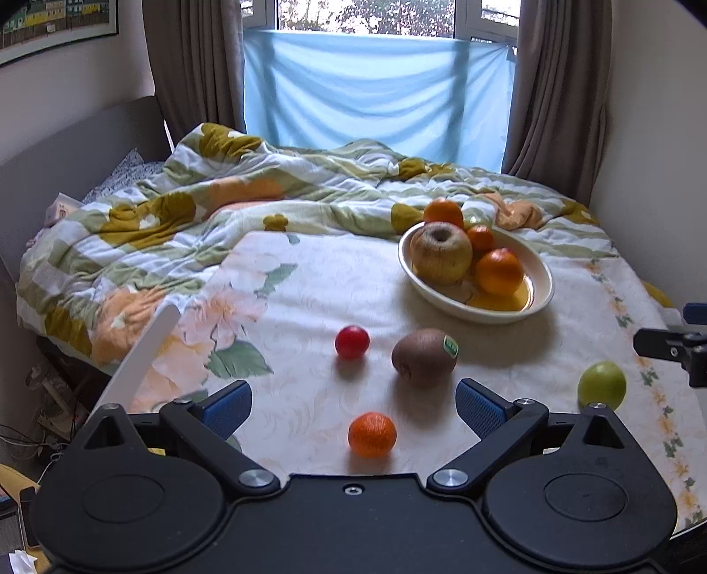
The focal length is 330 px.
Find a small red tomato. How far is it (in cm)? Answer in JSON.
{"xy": [352, 341], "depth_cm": 29.2}
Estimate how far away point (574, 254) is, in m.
0.771
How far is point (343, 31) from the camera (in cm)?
110.8
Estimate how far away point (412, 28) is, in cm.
106.6
